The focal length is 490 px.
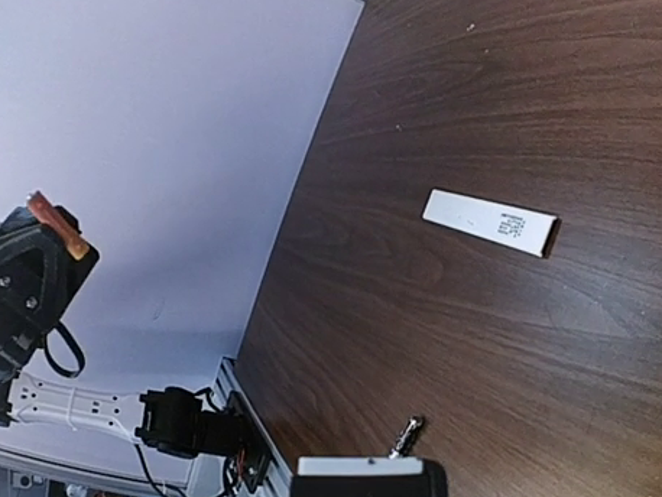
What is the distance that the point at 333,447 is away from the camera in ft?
1.514

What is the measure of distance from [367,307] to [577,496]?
289 millimetres

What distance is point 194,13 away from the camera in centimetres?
74.3

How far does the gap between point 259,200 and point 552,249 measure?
0.604 m

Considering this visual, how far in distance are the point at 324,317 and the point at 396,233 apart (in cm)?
14.4

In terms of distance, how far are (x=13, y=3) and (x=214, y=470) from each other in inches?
33.03

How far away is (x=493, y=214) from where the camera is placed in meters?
0.358

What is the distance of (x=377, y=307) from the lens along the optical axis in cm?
46.7

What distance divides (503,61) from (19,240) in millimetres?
403

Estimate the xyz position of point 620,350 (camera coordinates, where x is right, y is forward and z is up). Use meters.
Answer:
(0.160, 0.234, -0.056)

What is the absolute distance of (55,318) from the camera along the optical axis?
10.25 inches

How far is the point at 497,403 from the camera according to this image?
30.1cm

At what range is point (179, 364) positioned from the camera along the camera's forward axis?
82.6cm

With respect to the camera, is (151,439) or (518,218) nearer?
(518,218)

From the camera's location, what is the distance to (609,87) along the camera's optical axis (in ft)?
0.946

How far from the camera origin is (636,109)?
0.866ft

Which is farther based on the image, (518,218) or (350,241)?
(350,241)

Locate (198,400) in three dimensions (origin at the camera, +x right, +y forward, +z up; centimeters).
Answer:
(-18.2, 63.3, -20.7)

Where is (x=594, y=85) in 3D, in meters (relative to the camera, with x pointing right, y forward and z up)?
(0.186, 0.301, 0.117)

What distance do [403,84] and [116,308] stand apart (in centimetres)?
57.6

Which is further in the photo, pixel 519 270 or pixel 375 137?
pixel 375 137

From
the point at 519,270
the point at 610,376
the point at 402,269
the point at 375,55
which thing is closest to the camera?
the point at 610,376

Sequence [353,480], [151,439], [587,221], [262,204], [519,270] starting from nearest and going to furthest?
1. [353,480]
2. [587,221]
3. [519,270]
4. [151,439]
5. [262,204]
